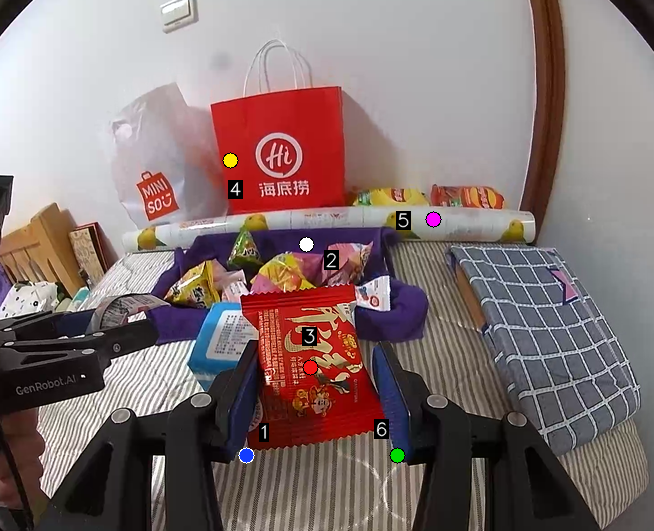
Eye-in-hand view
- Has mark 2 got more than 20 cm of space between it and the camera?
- yep
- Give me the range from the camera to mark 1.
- 20.3 cm.
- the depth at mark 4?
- Its depth is about 47.2 cm.
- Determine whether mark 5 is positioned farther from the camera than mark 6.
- yep
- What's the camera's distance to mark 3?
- 10.2 cm, roughly.
